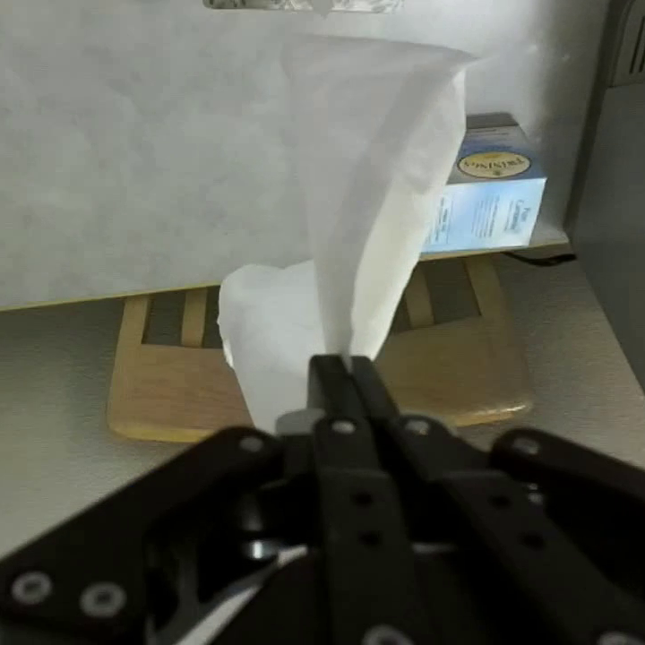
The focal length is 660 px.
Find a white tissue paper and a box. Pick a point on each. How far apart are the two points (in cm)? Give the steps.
White tissue paper: at (384, 180), depth ≈ 17.3 cm
Box: at (496, 184), depth ≈ 50.6 cm
Offset across the image ≈ 18.1 cm
Depth offset = 50.6 - 17.3 = 33.3 cm
Straight-line distance = √(offset across the image² + depth offset²) = √(18.1² + 33.3²) = 37.9 cm
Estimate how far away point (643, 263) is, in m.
0.478
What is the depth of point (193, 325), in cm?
73.7
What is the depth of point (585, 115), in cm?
54.2
